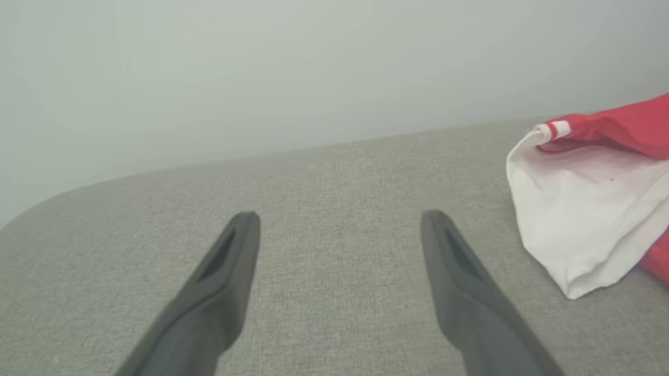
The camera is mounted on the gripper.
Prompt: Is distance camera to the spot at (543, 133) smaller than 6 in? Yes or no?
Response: no

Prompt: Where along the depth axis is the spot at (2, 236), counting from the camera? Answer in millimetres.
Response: 403 mm

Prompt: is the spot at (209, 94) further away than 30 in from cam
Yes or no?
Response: no

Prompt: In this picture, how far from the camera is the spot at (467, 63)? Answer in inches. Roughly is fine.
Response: 21 in

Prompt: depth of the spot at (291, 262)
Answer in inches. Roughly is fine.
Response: 11 in

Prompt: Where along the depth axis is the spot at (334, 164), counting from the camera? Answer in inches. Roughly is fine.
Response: 15 in

